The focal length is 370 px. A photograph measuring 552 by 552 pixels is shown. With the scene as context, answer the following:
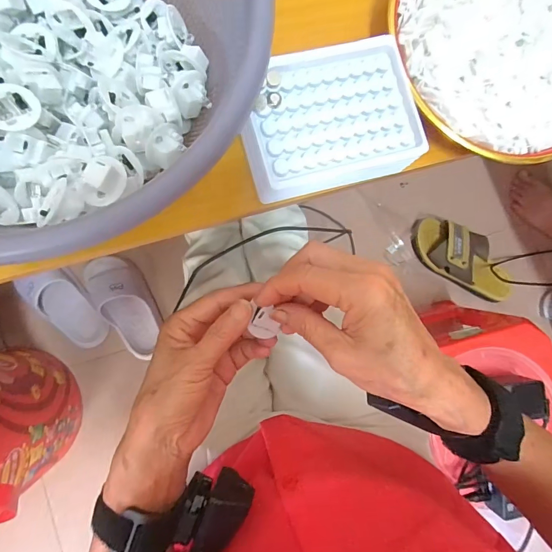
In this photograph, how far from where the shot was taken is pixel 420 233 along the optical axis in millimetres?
861

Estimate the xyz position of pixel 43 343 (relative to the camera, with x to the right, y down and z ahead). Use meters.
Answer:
(-0.470, 0.136, 0.746)

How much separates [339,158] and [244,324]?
146 millimetres

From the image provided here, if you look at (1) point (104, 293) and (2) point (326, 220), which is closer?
(1) point (104, 293)

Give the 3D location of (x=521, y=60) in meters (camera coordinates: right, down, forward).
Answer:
(0.215, -0.188, 0.322)

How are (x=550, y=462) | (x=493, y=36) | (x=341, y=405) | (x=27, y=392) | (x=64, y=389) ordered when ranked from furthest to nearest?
(x=64, y=389), (x=27, y=392), (x=341, y=405), (x=493, y=36), (x=550, y=462)

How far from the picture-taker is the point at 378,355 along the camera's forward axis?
208 mm

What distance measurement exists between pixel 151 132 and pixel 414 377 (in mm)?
228

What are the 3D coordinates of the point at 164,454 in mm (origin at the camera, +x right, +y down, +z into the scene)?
(-71, 114, 235)

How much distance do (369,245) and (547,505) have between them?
2.160 feet

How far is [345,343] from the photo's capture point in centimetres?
21.8

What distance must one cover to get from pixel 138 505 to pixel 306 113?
0.294 meters

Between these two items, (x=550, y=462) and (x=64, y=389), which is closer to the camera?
(x=550, y=462)

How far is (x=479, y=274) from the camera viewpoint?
2.827 ft

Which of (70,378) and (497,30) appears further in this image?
(70,378)

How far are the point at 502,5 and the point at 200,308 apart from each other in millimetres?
359

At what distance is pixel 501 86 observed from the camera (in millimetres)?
325

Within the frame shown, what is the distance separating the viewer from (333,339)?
22.1 centimetres

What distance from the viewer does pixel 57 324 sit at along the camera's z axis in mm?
732

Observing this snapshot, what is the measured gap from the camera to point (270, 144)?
0.274 metres

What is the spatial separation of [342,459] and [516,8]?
1.353ft

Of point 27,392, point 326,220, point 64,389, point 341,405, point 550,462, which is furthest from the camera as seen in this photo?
point 326,220

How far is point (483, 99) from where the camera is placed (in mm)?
325
